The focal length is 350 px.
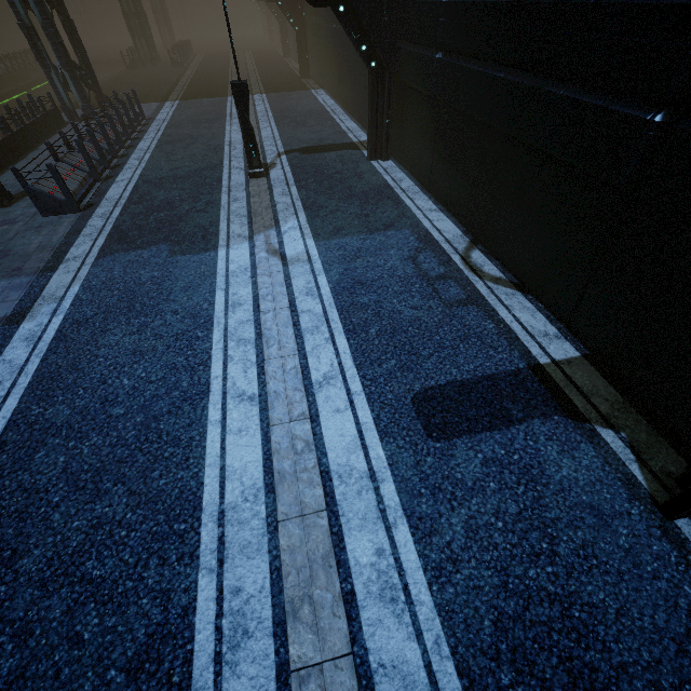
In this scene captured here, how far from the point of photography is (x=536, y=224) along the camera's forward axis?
6117 millimetres

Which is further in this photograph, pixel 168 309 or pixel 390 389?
pixel 168 309

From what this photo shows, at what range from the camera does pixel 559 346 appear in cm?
561

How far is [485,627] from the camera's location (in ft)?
10.4

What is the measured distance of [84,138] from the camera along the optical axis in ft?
40.6

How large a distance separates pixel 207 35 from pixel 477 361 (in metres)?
77.8

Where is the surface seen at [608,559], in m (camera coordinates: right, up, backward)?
(2.68, -2.18, -3.52)

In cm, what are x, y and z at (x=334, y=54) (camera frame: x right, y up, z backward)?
(-58, 1490, -1769)

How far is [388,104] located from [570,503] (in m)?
11.6

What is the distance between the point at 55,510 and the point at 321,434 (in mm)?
3200

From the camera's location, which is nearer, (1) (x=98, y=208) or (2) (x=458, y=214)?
(2) (x=458, y=214)

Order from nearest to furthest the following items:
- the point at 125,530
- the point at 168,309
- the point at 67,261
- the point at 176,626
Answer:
1. the point at 176,626
2. the point at 125,530
3. the point at 168,309
4. the point at 67,261

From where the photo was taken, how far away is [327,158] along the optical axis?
1241 centimetres

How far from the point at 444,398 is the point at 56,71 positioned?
23.2 metres

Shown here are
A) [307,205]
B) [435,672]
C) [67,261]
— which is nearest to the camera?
[435,672]

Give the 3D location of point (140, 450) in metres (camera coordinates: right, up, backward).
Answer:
(-2.68, -1.38, -4.53)

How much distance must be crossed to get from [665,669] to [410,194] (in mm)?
10015

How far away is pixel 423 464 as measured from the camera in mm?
4277

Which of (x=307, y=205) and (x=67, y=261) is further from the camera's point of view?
(x=307, y=205)

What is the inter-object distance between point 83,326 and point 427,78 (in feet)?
31.1

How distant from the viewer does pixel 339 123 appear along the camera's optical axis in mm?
15672

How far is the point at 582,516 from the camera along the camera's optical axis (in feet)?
12.5

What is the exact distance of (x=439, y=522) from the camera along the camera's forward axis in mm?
3814
